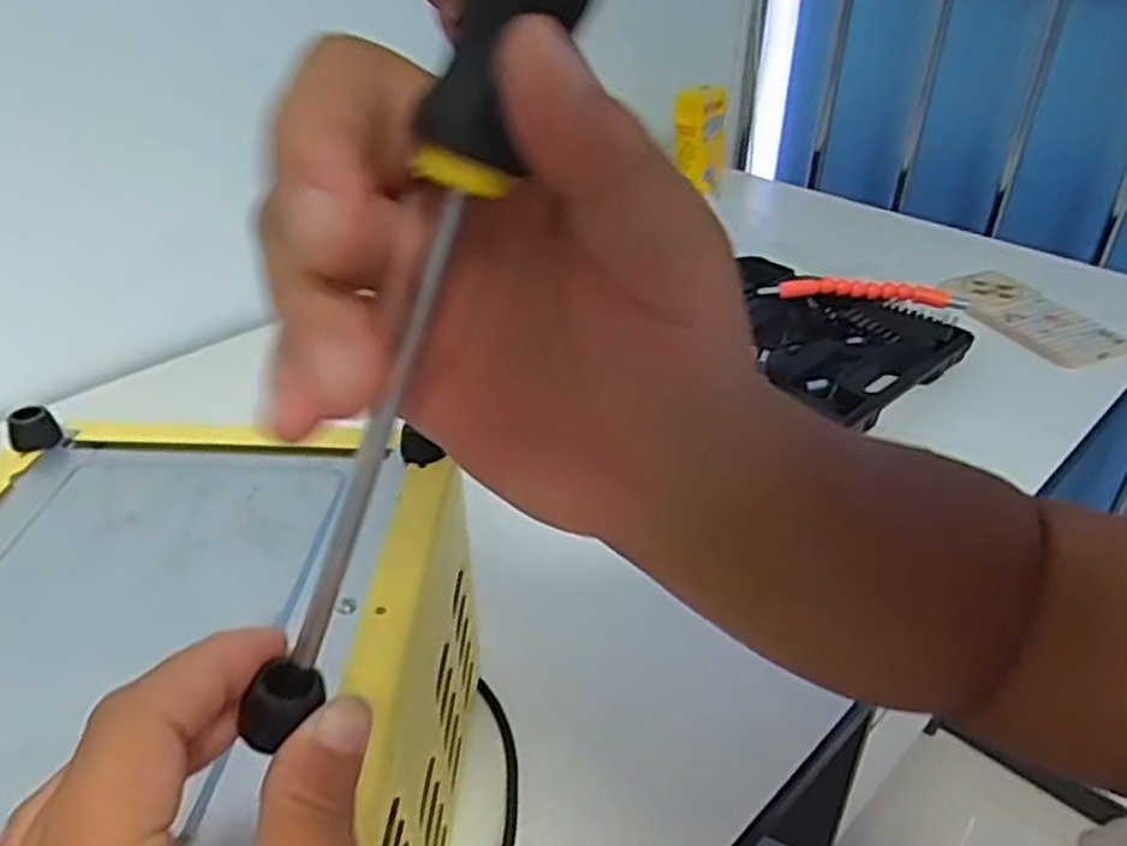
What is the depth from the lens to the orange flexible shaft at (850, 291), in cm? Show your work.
Edge pixels: (757, 288), (966, 300)
Actual size across the line of sight ≈ 18.1 cm
Size in pixels = √((966 - 757)² + (300 - 288)²) = 209 px
Focal length ≈ 850 px
Depth = focal length · actual size / size in pixels = 850 · 18.1 / 209 = 73.6 cm
